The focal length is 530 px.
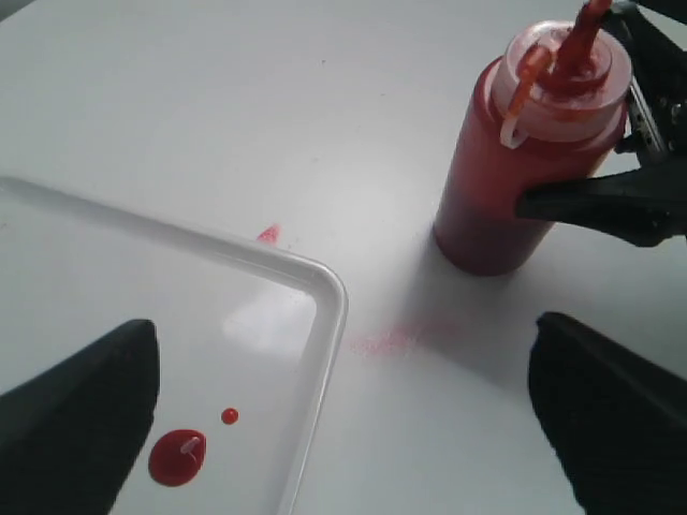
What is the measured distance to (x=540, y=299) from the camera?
36.6 centimetres

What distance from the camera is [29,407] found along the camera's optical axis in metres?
0.08

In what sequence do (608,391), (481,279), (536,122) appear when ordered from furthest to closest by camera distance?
1. (481,279)
2. (536,122)
3. (608,391)

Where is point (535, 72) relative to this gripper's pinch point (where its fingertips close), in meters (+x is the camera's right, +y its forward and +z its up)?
(0.079, 0.102, 0.099)

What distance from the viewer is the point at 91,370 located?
9.2 cm

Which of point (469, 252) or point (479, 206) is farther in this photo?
point (469, 252)

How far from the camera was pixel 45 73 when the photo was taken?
1.377 ft

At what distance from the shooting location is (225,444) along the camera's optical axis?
289mm

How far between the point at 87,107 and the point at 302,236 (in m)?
0.20

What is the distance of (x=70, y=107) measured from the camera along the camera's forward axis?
0.40 meters

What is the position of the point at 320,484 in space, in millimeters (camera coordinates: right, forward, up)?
(-11, 286, -135)

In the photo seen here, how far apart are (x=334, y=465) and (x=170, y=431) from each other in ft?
0.30

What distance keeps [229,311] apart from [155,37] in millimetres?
270

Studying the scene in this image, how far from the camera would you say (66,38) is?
445 mm

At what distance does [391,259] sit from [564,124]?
0.17m

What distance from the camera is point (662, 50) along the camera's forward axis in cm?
26.0

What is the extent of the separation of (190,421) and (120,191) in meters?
0.17

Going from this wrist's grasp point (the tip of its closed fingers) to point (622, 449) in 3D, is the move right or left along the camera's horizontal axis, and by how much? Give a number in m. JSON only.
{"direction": "right", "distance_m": 0.045}

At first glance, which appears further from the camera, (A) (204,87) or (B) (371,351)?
(A) (204,87)

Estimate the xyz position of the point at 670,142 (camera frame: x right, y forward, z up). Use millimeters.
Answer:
(153, 249, 42)

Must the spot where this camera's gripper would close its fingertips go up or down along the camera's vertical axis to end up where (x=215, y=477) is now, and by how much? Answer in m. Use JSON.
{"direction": "down", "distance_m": 0.096}

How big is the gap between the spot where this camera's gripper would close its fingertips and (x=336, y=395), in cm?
20.3

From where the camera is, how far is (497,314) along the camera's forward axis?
35.6cm

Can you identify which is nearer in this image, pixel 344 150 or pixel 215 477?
pixel 215 477

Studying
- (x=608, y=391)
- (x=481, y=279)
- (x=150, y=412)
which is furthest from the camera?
(x=481, y=279)

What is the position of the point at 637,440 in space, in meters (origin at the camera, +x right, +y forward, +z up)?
(0.047, 0.085, -0.033)

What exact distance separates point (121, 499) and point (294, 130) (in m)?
0.28
